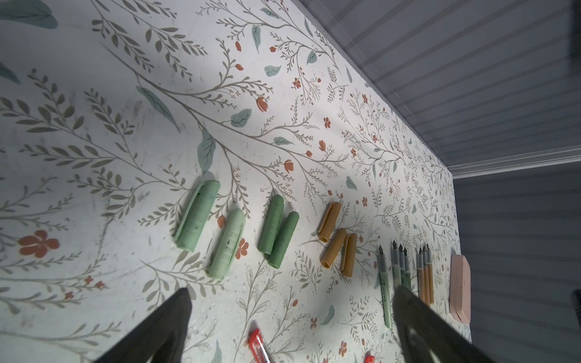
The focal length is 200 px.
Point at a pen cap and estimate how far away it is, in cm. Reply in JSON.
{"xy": [331, 213], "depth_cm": 27.4}
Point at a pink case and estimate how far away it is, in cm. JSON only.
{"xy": [461, 267], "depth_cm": 57.8}
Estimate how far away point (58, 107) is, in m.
0.13
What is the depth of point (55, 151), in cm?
12.5
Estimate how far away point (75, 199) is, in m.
0.13
